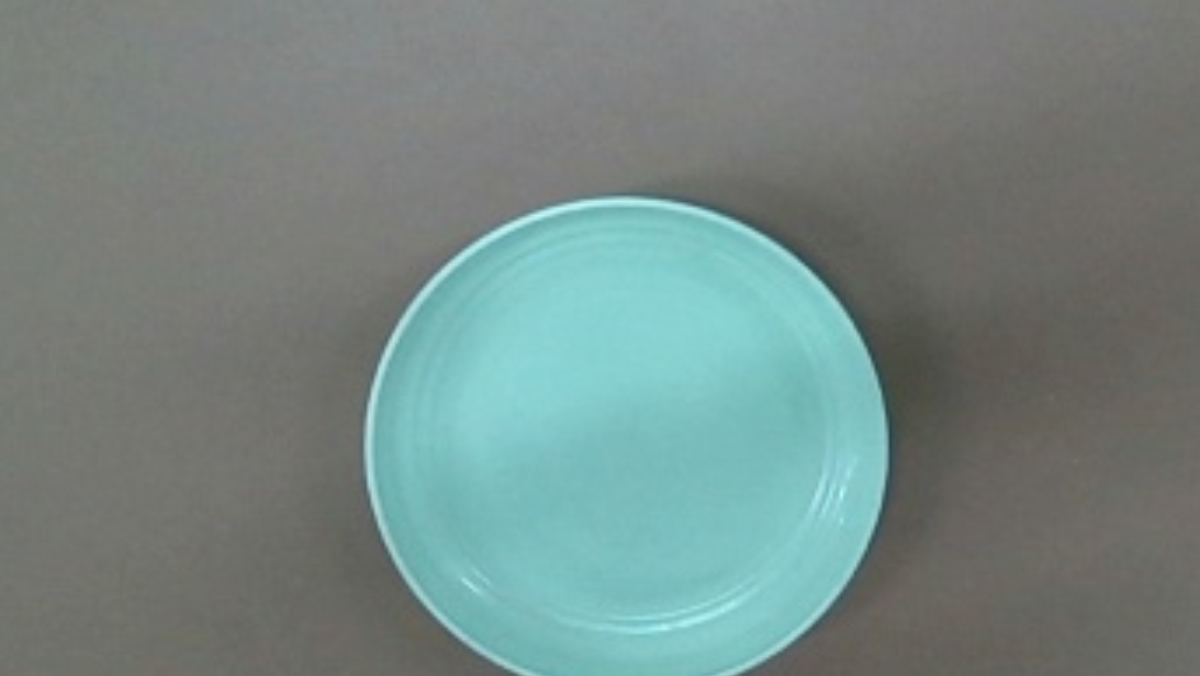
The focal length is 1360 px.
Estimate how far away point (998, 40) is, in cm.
51.4
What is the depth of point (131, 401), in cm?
53.2
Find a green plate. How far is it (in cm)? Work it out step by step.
Location: (624, 436)
Edge pixels: (369, 448), (886, 448)
Size in the image = 886 - 369 = 517 px
Real size ≈ 19.8 cm
Distance = focal length * real size / size in the image = 1360 * 19.8 / 517 = 52.1 cm
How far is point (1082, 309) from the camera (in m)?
0.535
